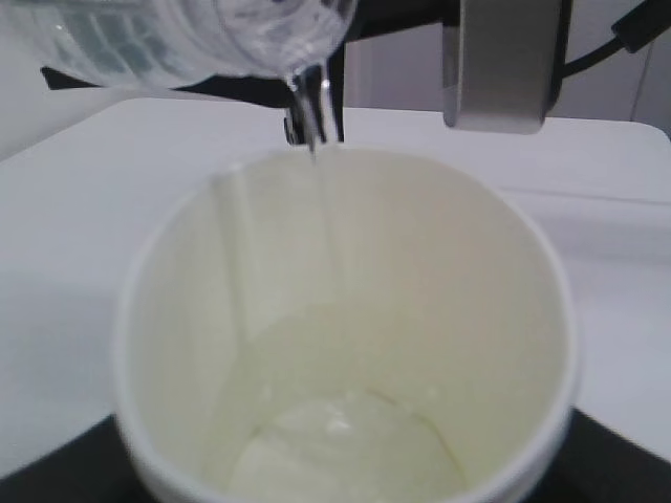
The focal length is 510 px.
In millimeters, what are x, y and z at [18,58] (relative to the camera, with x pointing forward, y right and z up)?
(493, -301, 167)

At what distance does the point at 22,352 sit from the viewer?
10.32 inches

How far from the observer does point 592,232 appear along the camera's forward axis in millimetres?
335

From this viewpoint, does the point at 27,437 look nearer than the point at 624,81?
Yes

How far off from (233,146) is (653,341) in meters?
0.372

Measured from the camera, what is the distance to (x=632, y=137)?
18.40 inches

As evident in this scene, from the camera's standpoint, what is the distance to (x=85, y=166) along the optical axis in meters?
0.463

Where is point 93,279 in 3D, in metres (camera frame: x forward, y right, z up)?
(0.314, -0.146, -0.027)

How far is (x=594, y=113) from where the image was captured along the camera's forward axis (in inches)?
60.69

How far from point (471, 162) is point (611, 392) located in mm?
248

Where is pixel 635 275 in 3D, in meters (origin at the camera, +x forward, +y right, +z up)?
(0.296, 0.170, -0.023)

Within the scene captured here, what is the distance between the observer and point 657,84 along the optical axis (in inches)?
56.99

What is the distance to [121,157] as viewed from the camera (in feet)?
1.563

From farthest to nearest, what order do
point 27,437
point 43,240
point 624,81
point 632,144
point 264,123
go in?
point 624,81
point 264,123
point 632,144
point 43,240
point 27,437

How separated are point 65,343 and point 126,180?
198mm

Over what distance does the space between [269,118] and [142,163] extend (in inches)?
5.89

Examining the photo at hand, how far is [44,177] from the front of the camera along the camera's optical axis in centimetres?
44.4

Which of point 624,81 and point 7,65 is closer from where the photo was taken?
point 7,65

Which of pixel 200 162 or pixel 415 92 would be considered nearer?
pixel 200 162

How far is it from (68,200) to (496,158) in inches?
13.74

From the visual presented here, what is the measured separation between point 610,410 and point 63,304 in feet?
0.922

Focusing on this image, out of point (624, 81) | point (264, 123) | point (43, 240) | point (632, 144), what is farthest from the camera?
point (624, 81)

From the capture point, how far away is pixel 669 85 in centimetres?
143.8
